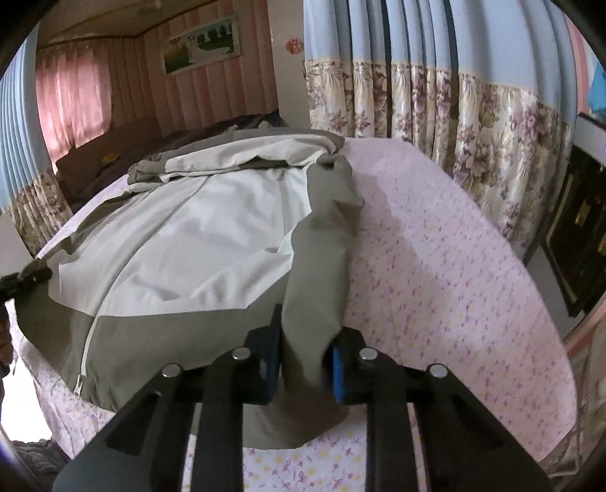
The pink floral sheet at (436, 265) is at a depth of 7.6 in.
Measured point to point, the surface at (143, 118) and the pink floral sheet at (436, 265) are 161.3 in apart.
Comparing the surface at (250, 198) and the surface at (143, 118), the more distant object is the surface at (143, 118).
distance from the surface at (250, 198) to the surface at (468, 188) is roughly 24.9 in
